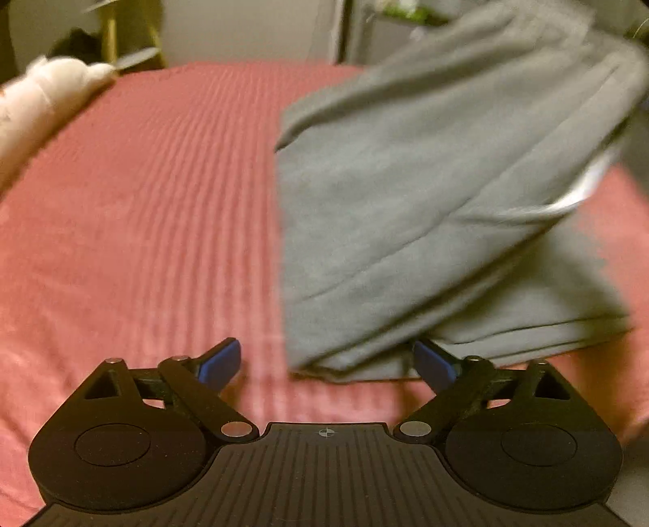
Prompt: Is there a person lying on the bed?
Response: No, nobody is in view.

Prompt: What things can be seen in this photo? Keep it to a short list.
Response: Bed cover, folded garment, gripper, pale plush-like object, yellow-legged furniture

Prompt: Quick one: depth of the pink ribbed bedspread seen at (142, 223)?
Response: Estimated at 9.2 inches.

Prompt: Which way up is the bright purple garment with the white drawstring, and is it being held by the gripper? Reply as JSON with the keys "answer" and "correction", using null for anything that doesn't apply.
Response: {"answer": null, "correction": "The garment is grey, not bright purple."}

